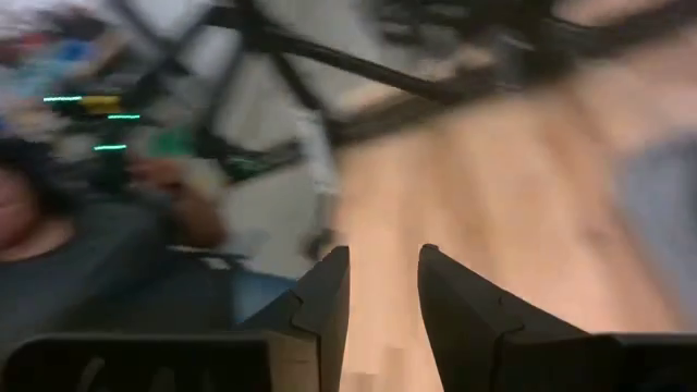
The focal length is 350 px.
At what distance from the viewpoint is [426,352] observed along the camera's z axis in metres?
0.365

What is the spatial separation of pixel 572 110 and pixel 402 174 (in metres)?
0.238

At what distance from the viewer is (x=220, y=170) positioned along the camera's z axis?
28.66 inches

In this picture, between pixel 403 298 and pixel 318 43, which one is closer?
pixel 403 298

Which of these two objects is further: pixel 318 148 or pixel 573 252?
pixel 318 148

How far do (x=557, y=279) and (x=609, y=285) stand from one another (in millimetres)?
42

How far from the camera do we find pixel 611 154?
15.70 inches

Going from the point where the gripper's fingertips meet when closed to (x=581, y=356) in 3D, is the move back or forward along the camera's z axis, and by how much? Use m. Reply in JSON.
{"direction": "back", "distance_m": 0.068}

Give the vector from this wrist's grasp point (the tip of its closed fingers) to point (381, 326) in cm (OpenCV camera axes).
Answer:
(2.5, 12.7, 29.6)

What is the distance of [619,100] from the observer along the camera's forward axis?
0.437m

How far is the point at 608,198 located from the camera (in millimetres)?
369

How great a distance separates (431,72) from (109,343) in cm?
62.0

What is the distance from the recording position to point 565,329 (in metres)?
0.060

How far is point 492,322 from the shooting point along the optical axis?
63 millimetres

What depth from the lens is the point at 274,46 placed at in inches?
21.57

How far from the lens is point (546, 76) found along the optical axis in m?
0.516

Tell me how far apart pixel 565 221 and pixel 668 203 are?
0.290ft

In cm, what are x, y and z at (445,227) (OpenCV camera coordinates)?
(11.9, 3.6, 44.4)

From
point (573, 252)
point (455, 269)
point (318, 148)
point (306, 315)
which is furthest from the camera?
point (318, 148)

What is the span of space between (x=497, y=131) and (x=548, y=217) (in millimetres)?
159

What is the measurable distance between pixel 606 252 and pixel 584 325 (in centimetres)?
7.7

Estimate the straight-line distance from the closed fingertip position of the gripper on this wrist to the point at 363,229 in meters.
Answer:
0.395

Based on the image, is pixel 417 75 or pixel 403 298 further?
pixel 417 75

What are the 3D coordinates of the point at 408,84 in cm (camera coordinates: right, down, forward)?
(9.6, -18.7, 58.1)

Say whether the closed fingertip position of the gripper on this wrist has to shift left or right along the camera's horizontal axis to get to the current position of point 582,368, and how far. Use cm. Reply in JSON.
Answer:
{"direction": "right", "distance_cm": 1.7}

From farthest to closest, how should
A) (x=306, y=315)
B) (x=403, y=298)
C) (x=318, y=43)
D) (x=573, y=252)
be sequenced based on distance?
(x=318, y=43)
(x=403, y=298)
(x=573, y=252)
(x=306, y=315)

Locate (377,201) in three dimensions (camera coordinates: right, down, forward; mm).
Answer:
(40, 5, 524)
